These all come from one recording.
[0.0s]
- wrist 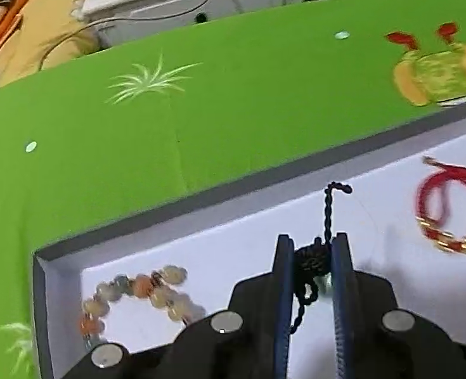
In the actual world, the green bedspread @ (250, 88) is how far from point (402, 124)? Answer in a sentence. Point (402, 124) lies at a distance from the green bedspread @ (250, 88) of about 12.2 cm.
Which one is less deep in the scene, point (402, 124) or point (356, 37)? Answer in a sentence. Comparing how far point (402, 124) and point (356, 37) are from the camera, the nearer is point (402, 124).
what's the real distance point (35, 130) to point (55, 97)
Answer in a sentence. The direct distance between point (35, 130) and point (55, 97) works out to 3.9 cm.
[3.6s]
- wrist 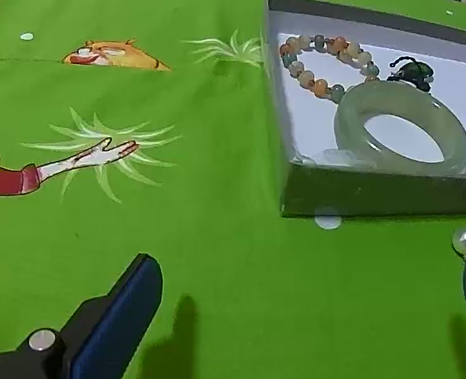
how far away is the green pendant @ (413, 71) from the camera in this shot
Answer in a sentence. From the lens, the green pendant @ (413, 71) is about 25.5 cm away.
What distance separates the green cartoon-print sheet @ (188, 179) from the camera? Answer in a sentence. The depth of the green cartoon-print sheet @ (188, 179) is 18.0 cm.
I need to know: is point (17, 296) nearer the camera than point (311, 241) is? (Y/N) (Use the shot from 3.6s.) Y
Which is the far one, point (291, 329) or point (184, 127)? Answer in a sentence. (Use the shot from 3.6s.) When point (291, 329) and point (184, 127) are compared by camera distance, the farther is point (184, 127).
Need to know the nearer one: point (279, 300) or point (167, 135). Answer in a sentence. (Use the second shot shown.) Between point (279, 300) and point (167, 135), the one more in the foreground is point (279, 300).
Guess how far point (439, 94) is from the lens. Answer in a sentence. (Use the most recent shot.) From where the picture was taken, point (439, 94) is about 24.7 cm away.
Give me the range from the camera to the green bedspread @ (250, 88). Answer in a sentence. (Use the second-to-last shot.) The distance between the camera and the green bedspread @ (250, 88) comes out to 28.1 cm.
